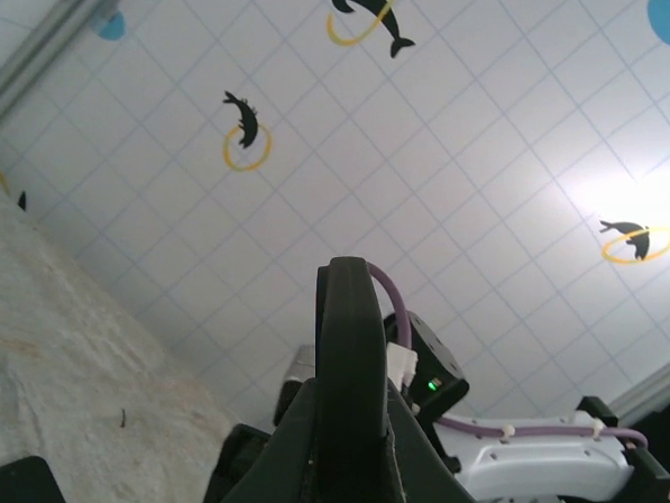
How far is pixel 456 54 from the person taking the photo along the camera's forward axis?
2.074 ft

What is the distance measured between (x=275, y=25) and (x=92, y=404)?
55.0 cm

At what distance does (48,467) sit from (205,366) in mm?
357

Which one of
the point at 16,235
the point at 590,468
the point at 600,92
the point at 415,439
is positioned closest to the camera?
the point at 415,439

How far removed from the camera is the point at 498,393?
0.767 m

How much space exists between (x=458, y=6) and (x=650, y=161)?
378 millimetres

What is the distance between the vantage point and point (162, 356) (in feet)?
2.152

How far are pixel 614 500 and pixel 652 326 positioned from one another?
462mm

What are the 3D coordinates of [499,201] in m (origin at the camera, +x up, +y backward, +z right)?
(0.078, -0.684, 0.259)

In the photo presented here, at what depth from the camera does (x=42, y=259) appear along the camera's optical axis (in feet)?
1.947

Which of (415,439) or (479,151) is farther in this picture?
(479,151)

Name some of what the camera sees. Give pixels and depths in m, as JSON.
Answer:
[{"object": "cased phone", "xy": [348, 348], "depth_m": 0.074}]

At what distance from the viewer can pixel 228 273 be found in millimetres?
720

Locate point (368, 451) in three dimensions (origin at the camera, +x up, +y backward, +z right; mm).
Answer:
(-34, -74, 6)

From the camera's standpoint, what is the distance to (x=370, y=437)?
7.4cm

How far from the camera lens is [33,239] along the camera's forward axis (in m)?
0.606

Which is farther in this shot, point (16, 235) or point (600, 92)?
point (600, 92)

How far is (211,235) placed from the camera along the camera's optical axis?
0.705 meters
